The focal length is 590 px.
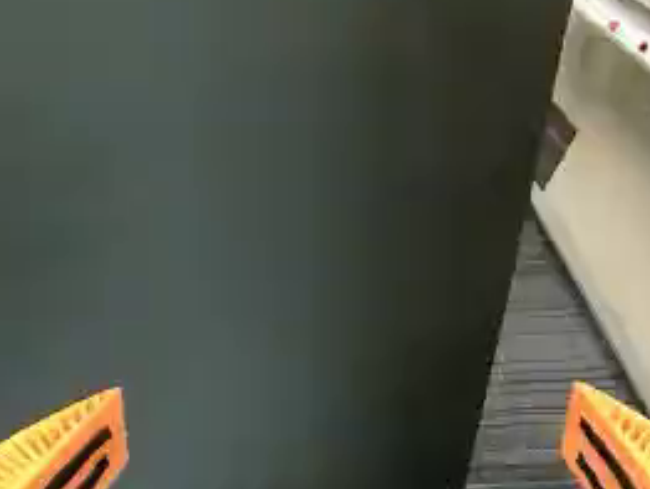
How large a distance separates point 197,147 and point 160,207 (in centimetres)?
5.8

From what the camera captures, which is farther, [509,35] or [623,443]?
[509,35]

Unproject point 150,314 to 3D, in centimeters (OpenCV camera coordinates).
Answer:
(-15.9, 6.3, 53.5)

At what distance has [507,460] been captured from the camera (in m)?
1.13

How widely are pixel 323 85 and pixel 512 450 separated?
92.9 cm

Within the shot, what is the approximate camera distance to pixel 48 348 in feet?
1.65

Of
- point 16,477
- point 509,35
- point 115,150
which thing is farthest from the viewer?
point 509,35

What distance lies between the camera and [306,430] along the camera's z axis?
2.444ft

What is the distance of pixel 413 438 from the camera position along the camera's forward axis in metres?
0.88

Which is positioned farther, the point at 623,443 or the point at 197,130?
the point at 197,130

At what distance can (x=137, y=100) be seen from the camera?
43.0 cm

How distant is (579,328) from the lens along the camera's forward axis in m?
1.41

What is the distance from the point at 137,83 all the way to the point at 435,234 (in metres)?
0.36

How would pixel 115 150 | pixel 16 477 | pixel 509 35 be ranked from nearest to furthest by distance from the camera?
pixel 16 477
pixel 115 150
pixel 509 35

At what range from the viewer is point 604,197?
149.0cm

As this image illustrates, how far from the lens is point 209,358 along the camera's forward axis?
0.60 m

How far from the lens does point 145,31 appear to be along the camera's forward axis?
1.342ft

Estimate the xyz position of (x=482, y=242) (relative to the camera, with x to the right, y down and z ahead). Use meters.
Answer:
(0.190, -0.003, 0.709)

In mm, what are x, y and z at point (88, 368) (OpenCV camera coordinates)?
(-216, 113, 533)

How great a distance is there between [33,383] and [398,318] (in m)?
0.40

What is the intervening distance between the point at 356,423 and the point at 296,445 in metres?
0.09

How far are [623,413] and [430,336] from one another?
2.019ft
